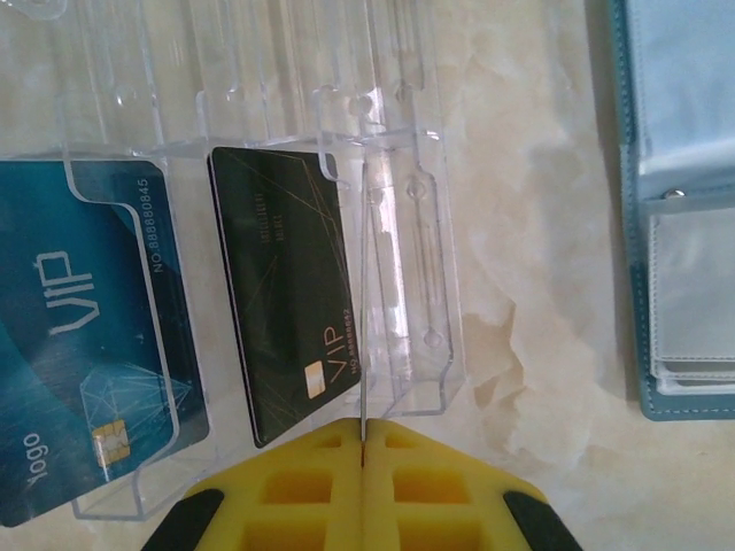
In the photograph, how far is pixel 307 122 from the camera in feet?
0.618

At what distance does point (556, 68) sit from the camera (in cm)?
15.9

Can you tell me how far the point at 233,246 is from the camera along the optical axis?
0.122 metres

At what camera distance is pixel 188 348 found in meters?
0.138

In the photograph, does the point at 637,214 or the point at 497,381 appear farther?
the point at 497,381

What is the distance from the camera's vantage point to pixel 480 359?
18.4 cm

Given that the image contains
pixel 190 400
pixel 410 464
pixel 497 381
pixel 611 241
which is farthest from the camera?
pixel 497 381

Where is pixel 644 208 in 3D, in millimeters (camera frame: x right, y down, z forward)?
(97, -24, 152)

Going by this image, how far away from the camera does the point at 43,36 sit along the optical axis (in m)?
0.220

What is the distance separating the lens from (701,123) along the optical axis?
0.469 ft

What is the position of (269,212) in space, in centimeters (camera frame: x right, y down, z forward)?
(-2.7, -2.0, 13.3)

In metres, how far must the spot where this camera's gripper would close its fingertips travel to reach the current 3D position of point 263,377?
0.047

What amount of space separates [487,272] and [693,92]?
87 mm

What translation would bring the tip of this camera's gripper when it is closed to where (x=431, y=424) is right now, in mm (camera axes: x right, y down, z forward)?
(30, 28, 101)

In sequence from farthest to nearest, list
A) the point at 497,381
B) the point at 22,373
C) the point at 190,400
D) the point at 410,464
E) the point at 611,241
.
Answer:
the point at 497,381 > the point at 611,241 > the point at 190,400 > the point at 22,373 > the point at 410,464

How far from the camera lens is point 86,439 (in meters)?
0.119

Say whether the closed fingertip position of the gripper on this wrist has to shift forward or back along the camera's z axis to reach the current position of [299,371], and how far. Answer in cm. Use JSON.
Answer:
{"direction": "forward", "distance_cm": 4.9}

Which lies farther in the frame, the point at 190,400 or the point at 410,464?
the point at 190,400

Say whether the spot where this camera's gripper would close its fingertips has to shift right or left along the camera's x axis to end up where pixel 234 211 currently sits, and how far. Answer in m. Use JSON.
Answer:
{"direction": "left", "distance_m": 0.035}

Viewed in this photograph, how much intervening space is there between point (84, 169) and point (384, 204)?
0.348 ft

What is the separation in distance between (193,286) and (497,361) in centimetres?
12.0

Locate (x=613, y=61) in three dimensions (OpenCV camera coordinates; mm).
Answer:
(85, -73, 149)

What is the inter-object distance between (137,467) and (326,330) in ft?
0.227

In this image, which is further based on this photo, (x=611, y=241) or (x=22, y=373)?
(x=611, y=241)

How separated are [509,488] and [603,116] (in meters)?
0.142

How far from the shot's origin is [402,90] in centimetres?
17.5

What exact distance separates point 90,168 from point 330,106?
0.322 ft
